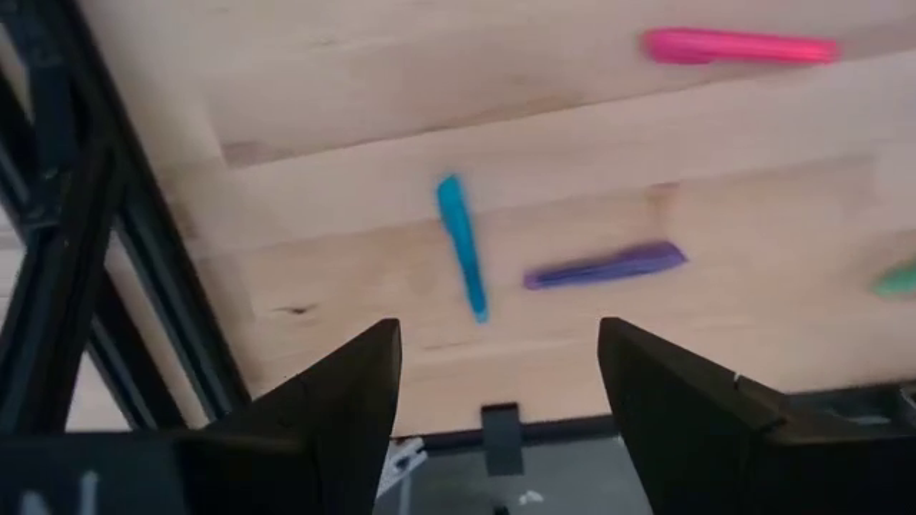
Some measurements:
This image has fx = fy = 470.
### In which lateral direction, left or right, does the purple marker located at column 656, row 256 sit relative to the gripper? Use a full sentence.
Horizontally, the purple marker located at column 656, row 256 is offset from the gripper to the right.

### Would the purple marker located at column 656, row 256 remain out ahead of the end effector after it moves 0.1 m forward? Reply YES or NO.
YES.

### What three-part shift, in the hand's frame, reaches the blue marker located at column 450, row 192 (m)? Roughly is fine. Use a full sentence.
Relative to the jaws and in their own frame, the blue marker located at column 450, row 192 is 0.02 m to the left, 0.01 m up and 0.15 m forward.

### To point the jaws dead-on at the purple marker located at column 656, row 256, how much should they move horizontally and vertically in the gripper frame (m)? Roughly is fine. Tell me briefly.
Move 0.10 m to the right and 0.03 m down.

